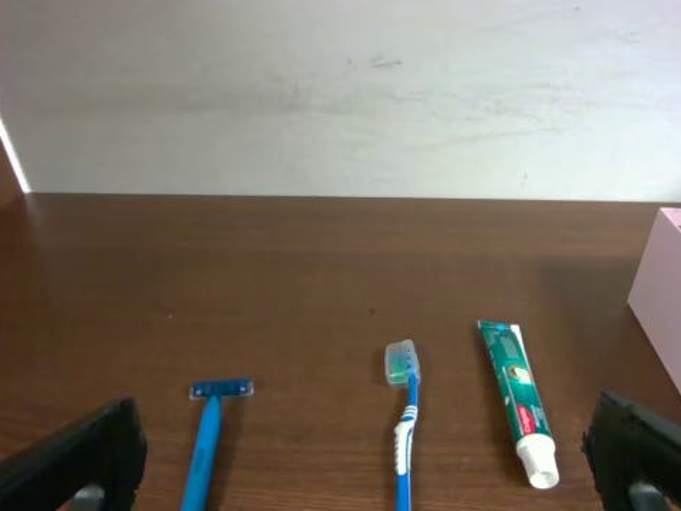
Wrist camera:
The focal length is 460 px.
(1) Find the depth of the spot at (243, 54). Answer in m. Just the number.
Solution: 0.565
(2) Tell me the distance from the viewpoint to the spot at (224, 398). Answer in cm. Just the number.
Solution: 32.7
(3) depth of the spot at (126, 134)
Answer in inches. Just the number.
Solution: 25.2
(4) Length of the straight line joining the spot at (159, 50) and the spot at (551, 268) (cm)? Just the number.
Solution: 52.3
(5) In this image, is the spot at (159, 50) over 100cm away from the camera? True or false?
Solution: False
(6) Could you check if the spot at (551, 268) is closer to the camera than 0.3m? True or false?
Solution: False
